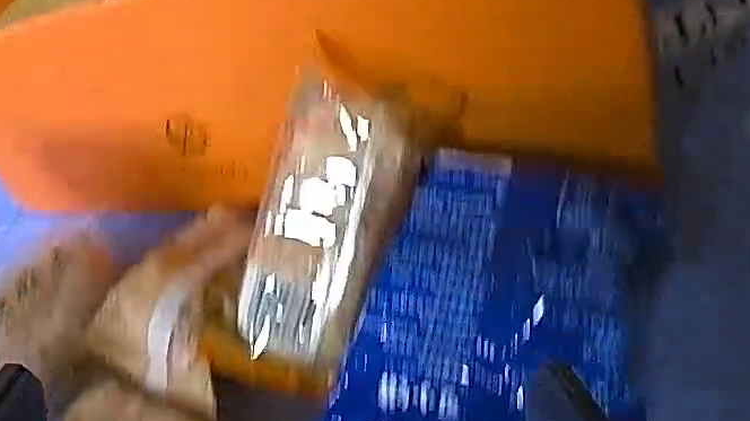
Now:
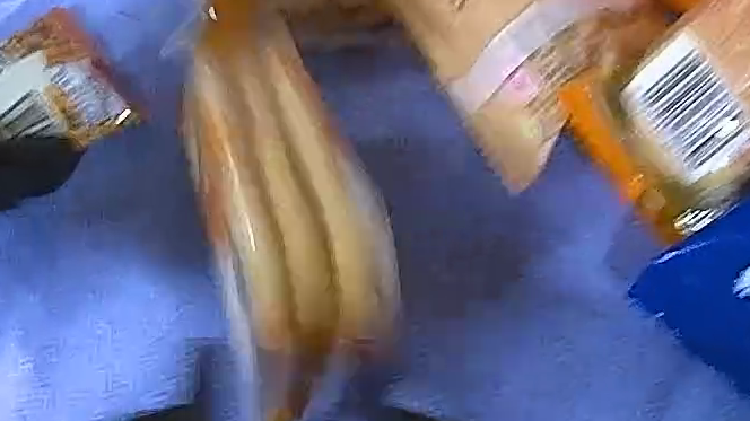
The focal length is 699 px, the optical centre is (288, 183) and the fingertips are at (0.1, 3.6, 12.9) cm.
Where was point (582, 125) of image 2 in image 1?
[224, 363]
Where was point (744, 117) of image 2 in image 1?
[314, 292]
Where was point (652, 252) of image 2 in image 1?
[323, 417]
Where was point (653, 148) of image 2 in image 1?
[274, 350]
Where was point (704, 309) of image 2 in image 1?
out of view
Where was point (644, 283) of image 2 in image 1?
out of view
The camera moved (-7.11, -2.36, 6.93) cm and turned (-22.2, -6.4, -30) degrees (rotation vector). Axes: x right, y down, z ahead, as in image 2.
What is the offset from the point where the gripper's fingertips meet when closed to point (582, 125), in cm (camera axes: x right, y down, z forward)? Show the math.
Match in image 1: (224, 363)
Lens distortion: too large to triangulate
Depth ≈ 15.9 cm
Right of the camera ≈ 7.2 cm
Down from the camera ≈ -1.4 cm
Offset = (right, down, depth) − fingertips = (7.2, -1.4, 15.9) − (0.1, 3.6, 12.9) = (7.1, -5.0, 3.0) cm
Between the fingers? no
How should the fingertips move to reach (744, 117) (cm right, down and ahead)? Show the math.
Match in image 1: (314, 292)
Lens distortion: too large to triangulate
Depth ≈ 13.5 cm
Right of the camera ≈ 10.5 cm
Down from the camera ≈ -1.5 cm
Offset = (right, down, depth) − fingertips = (10.5, -1.5, 13.5) − (0.1, 3.6, 12.9) = (10.4, -5.1, 0.6) cm
Between the fingers? no
